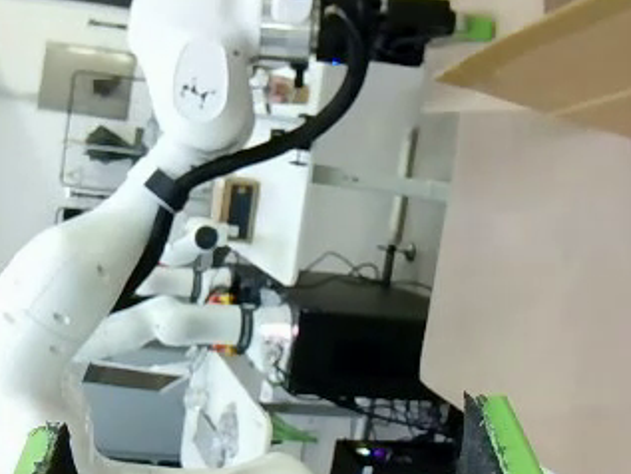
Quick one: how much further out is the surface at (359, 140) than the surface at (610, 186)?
The extra depth of the surface at (359, 140) over the surface at (610, 186) is 2.70m.

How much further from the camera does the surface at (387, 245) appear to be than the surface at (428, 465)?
From the camera, the surface at (387, 245) is more distant than the surface at (428, 465) by 0.92m.

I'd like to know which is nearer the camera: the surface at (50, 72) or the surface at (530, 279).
When the surface at (50, 72) and the surface at (530, 279) are compared by distance to the camera, the closer is the surface at (530, 279).

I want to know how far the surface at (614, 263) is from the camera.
The surface at (614, 263) sits 0.67m from the camera.

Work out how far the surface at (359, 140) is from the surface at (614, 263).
The estimated distance from the surface at (614, 263) to the surface at (359, 140) is 2.76m.

